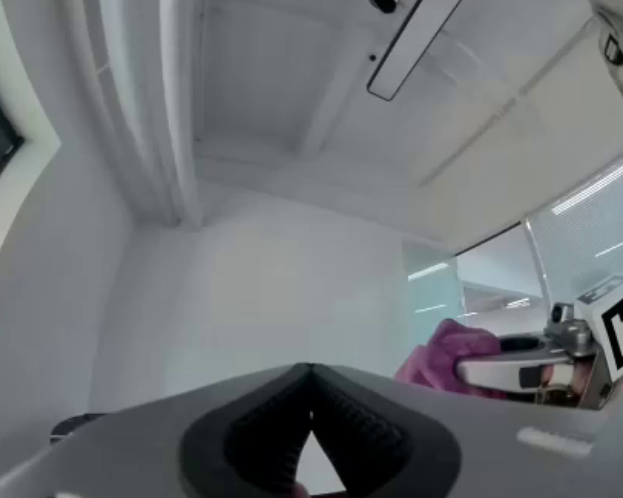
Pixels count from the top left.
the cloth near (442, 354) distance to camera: 0.2m.
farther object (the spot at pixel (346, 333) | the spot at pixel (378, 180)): The spot at pixel (378, 180).
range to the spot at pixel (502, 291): 2.5m.
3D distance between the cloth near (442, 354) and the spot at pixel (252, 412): 0.2m.
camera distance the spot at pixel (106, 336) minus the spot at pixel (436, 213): -1.3m.
